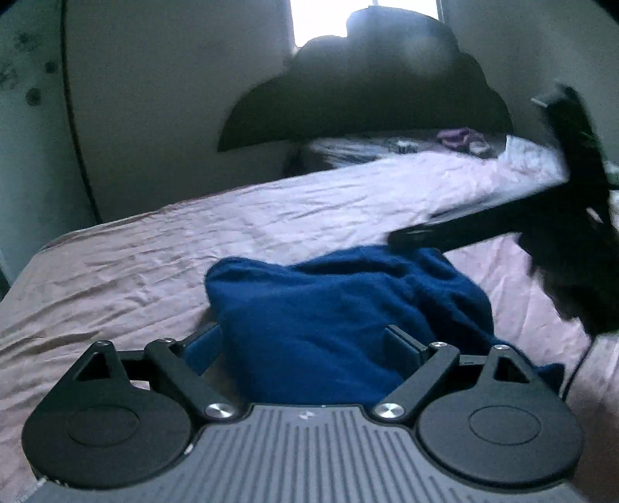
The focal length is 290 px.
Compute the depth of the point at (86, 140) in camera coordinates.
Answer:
Somewhere near 107.4 cm.
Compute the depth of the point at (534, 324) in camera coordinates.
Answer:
Somewhere near 21.4 cm.
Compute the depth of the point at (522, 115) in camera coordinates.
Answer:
Somewhere near 160.1 cm.
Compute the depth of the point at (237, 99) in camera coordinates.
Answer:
Somewhere near 123.8 cm.
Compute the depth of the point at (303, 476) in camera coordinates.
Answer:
Somewhere near 4.0 cm.
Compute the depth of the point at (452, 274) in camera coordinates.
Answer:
Somewhere near 23.2 cm.
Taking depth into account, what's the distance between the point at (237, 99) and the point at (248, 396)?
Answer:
Looks like 141.5 cm.
